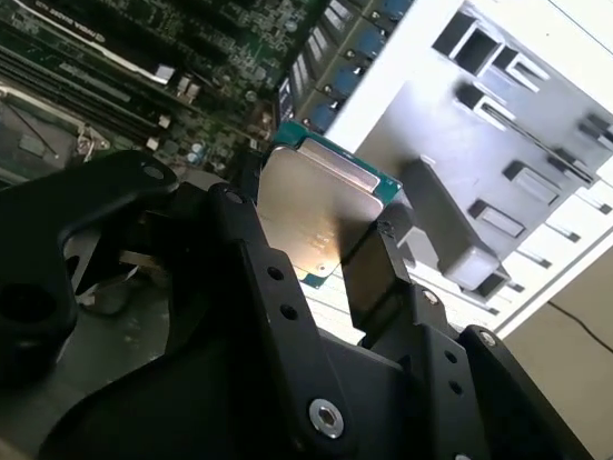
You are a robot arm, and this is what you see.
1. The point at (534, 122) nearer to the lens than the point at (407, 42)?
no
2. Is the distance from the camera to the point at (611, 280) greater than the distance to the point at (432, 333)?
yes
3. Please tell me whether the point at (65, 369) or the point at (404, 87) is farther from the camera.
That's the point at (404, 87).
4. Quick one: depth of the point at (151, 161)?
It's 10.7 centimeters away.
